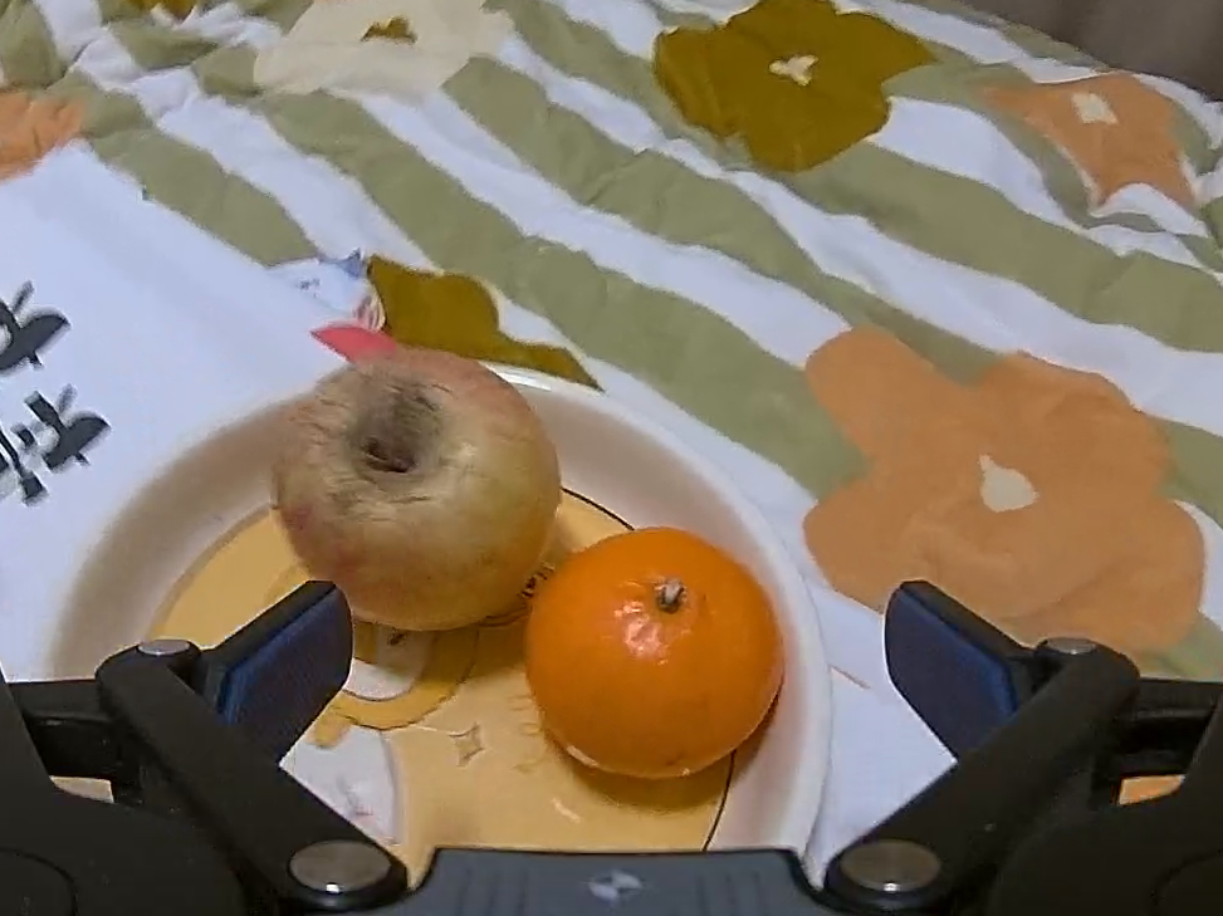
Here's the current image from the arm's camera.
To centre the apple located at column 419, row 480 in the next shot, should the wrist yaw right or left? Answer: left
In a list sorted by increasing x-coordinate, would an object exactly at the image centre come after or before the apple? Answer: after
